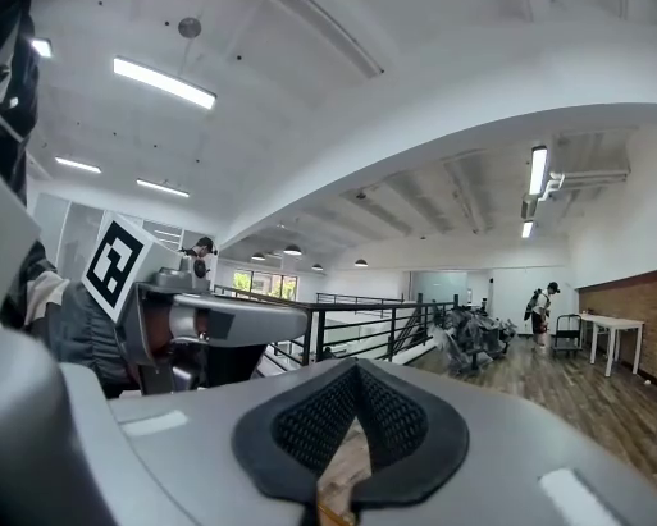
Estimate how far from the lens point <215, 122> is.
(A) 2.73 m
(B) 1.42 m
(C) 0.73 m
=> A
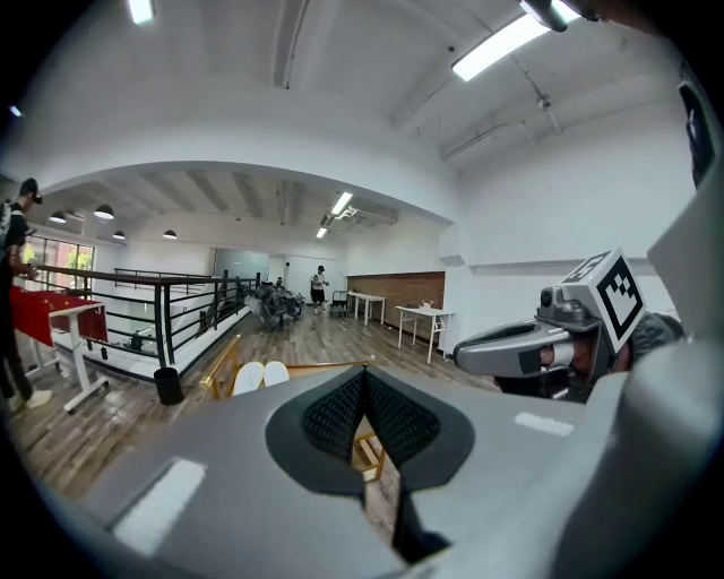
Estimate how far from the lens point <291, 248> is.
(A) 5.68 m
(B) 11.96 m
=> A
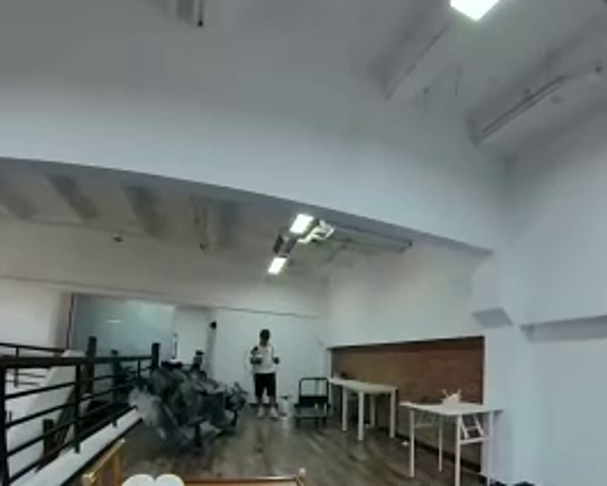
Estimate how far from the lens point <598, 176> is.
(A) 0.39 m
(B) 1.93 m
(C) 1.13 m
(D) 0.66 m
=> B
